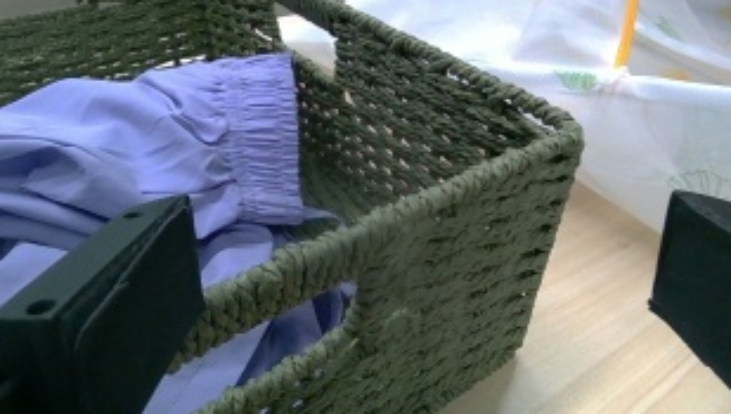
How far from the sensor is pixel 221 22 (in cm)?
40.8

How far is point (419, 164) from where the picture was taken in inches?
9.47

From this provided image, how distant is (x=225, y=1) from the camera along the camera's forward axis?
14.89 inches

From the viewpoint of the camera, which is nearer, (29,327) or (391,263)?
(29,327)

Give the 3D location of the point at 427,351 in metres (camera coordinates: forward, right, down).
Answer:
(0.187, 0.022, 0.052)

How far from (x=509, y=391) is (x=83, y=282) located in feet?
0.66

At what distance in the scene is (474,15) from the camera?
367 millimetres

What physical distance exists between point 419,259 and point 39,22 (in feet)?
1.22

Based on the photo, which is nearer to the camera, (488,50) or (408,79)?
(408,79)

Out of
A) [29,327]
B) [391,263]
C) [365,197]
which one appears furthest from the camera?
[365,197]

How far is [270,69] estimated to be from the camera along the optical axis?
0.911 ft

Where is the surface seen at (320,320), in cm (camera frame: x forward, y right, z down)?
(21.1, -1.8, 4.6)

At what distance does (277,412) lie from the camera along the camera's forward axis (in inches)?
6.02

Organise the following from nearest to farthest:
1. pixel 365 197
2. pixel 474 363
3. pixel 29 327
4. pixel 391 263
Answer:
pixel 29 327 → pixel 391 263 → pixel 474 363 → pixel 365 197

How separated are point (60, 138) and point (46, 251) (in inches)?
1.66

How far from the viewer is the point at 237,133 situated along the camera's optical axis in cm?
25.1

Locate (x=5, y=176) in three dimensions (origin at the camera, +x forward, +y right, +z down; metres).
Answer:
(0.188, -0.131, -0.011)

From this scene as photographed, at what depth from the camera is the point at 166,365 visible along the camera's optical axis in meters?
0.08

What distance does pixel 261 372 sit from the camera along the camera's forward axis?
19.7 cm

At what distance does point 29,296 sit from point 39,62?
1.307 ft

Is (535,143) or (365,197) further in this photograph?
(365,197)
